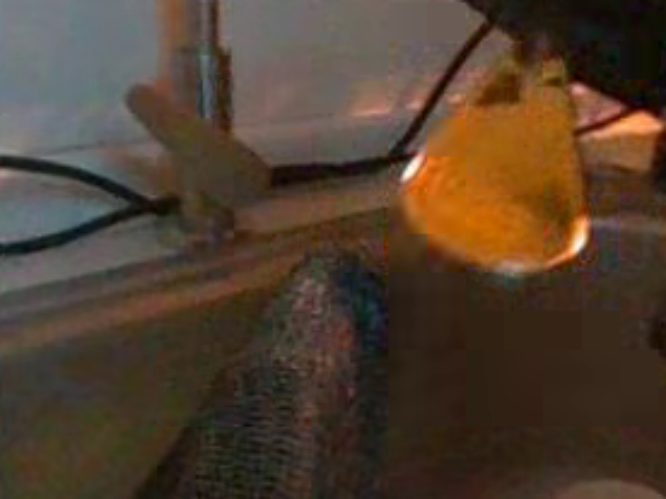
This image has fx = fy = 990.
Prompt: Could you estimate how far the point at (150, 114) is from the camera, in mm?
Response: 397 mm

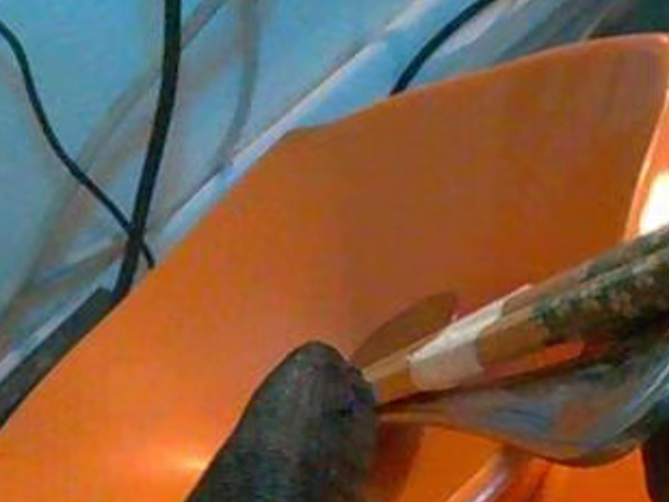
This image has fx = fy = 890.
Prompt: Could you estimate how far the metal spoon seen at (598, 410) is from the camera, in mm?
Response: 89 mm

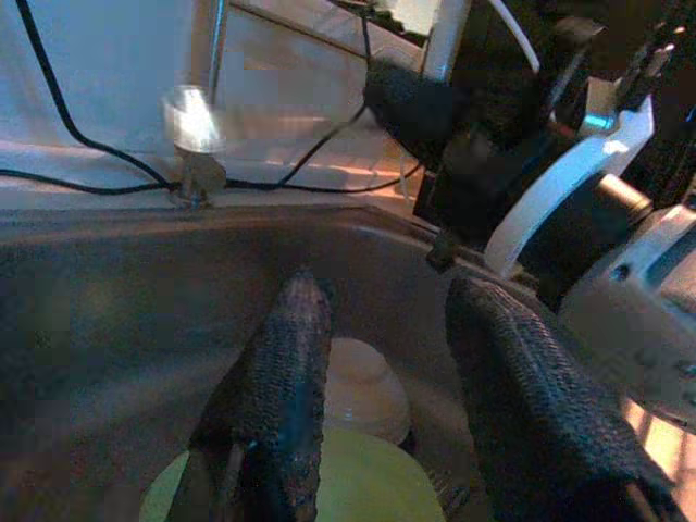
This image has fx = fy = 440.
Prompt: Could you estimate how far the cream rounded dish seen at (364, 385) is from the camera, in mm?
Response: 472 mm

